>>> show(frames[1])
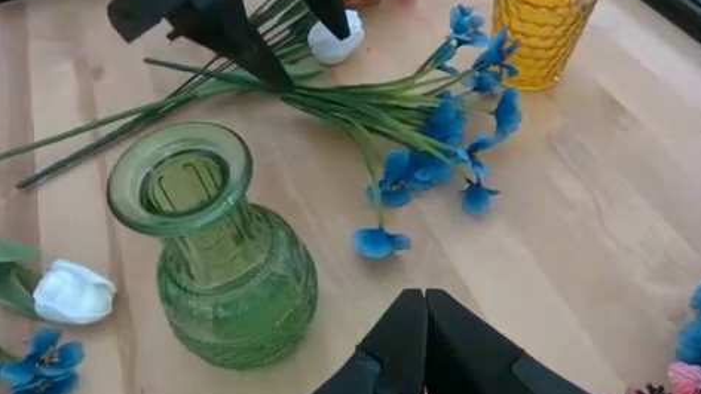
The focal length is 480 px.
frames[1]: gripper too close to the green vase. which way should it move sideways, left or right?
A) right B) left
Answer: A
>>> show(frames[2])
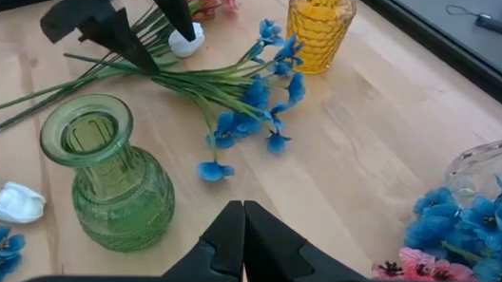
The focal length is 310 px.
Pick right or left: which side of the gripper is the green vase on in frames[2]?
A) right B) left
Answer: B
